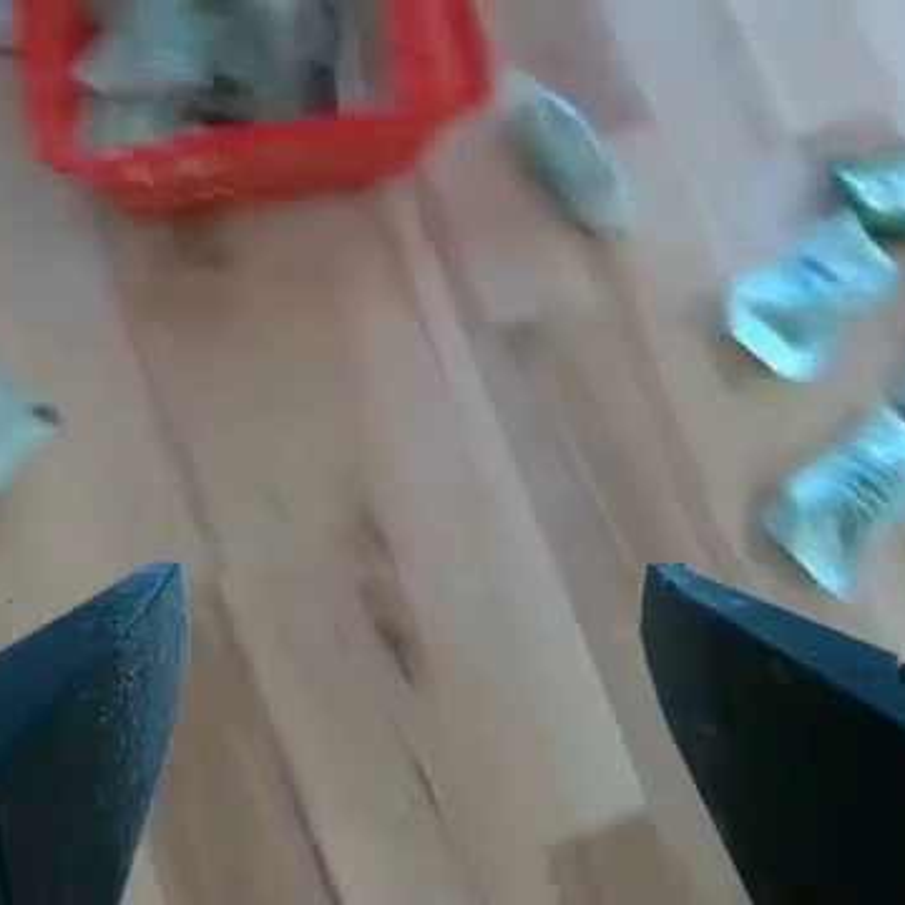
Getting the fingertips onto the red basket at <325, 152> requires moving 16 mm to the left, 55 mm up and 136 mm forward.
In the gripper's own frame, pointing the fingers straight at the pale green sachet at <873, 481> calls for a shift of 148 mm to the right and 38 mm down.
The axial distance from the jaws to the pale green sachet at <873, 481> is 131 mm.
